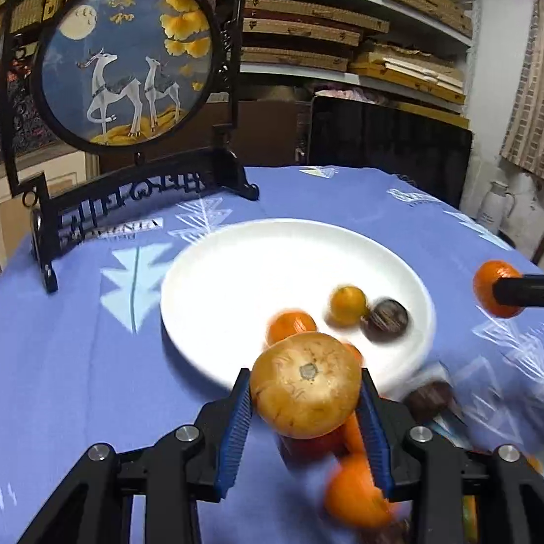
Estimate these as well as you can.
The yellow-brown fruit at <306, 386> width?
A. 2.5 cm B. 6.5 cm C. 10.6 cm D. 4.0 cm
D
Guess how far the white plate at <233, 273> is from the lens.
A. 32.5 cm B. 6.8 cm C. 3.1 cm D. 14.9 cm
A
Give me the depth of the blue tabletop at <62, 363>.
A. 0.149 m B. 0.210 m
B
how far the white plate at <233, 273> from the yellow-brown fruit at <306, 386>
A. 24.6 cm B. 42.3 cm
A
